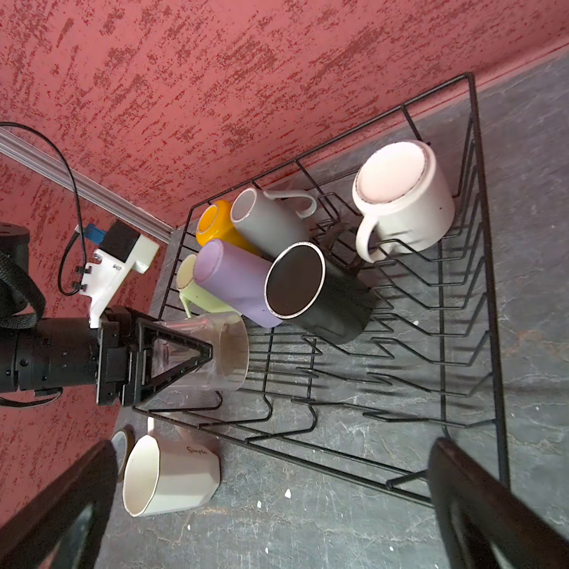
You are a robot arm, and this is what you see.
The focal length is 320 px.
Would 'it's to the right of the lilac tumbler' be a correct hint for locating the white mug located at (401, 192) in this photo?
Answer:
yes
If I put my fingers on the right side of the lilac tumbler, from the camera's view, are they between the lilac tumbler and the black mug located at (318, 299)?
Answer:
yes
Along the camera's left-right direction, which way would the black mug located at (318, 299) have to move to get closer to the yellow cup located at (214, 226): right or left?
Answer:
left
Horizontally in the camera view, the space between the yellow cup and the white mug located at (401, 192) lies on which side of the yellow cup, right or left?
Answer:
right
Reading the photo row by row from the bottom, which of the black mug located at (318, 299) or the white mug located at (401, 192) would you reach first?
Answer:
the black mug
